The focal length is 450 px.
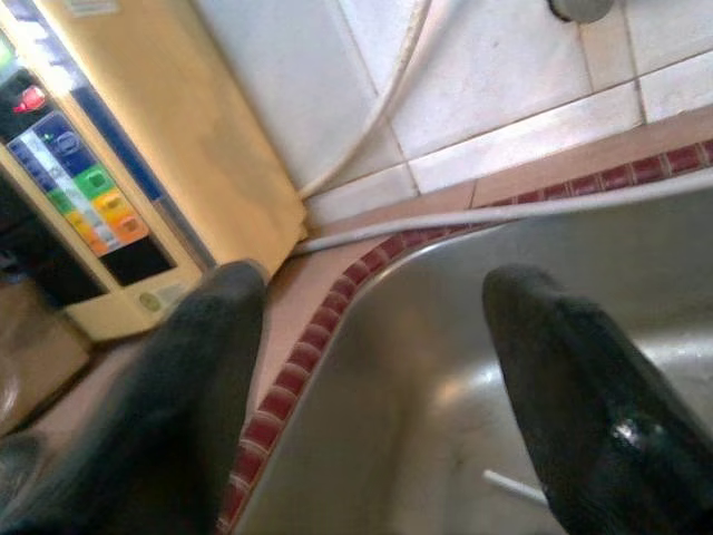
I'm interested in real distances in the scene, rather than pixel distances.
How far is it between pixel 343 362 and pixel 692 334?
0.249 meters

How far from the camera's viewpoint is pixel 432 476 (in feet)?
1.104

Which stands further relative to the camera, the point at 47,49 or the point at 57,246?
the point at 57,246

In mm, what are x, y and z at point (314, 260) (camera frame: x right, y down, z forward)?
(-36, -2, 410)

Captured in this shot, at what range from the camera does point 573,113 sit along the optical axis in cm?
34.8

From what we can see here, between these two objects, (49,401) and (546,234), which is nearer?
(546,234)

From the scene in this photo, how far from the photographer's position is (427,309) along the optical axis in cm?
36.2

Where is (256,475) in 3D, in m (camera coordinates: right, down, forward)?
(-0.050, 0.109, 0.227)

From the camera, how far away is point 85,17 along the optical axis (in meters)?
0.270

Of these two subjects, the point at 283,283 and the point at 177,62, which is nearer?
the point at 177,62

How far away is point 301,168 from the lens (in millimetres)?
452

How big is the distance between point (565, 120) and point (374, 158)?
0.165 meters

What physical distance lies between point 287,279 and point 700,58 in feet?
1.151

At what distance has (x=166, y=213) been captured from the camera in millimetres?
317

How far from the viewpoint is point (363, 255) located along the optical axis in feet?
1.212

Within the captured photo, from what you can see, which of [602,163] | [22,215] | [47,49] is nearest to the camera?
[47,49]

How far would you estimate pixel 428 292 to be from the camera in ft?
1.177

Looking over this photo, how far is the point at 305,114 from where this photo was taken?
42.2cm

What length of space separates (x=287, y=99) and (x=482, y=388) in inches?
12.40

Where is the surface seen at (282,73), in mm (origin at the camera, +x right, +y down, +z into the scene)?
(-66, -175, 409)

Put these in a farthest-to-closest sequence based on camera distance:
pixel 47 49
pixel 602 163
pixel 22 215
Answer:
pixel 22 215 > pixel 602 163 > pixel 47 49

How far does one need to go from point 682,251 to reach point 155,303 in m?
0.388

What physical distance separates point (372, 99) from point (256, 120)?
12.2 centimetres
